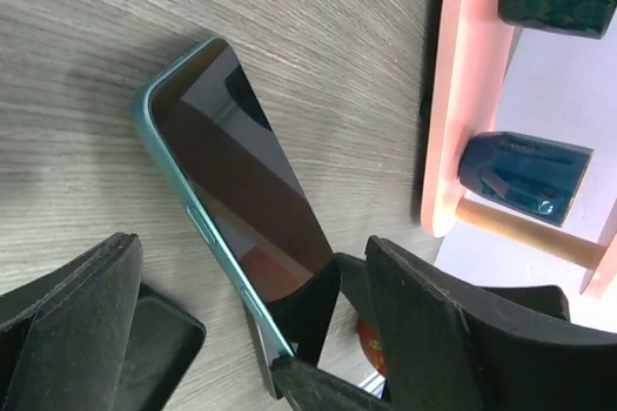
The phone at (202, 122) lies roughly 5 centimetres from the fingertips.
